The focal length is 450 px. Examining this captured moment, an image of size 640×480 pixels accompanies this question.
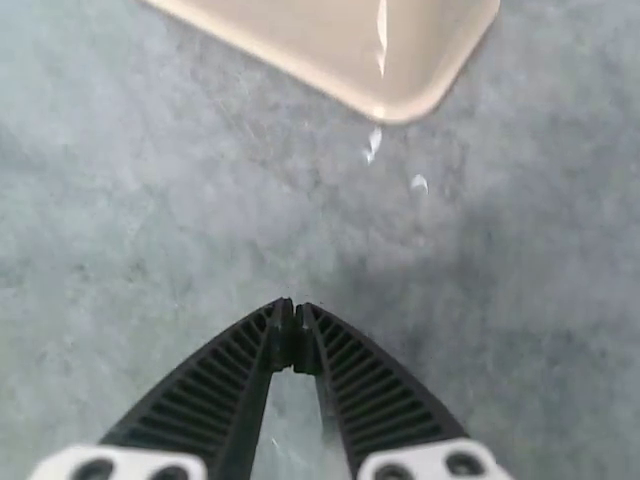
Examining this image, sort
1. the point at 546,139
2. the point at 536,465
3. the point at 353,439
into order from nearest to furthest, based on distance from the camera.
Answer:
the point at 353,439 → the point at 536,465 → the point at 546,139

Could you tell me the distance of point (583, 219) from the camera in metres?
0.148

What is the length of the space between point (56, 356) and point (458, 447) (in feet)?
0.451

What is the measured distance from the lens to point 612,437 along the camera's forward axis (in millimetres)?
131

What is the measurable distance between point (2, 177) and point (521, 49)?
201 mm

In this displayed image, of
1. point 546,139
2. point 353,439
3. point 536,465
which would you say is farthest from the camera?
point 546,139

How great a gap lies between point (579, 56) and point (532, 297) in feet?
0.298

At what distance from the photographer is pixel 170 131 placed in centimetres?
17.0

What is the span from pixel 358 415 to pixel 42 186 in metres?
0.149

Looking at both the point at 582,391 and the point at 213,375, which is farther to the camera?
the point at 582,391

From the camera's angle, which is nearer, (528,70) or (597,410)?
(597,410)

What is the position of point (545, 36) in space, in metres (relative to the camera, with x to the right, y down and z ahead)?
(0.079, -0.075, 0.166)

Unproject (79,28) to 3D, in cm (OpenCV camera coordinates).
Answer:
(-10.5, -8.9, 18.8)

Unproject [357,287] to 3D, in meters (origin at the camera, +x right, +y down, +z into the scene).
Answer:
(0.009, 0.016, 0.149)

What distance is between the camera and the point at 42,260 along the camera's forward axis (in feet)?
0.532

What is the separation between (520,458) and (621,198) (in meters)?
0.089

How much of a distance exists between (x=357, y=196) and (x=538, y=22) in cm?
9.5

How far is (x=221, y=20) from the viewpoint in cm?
17.5

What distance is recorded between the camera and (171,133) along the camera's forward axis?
0.170 metres

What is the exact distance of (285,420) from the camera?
141mm

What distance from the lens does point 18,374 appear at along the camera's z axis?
0.153 metres

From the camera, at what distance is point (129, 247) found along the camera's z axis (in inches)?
6.30
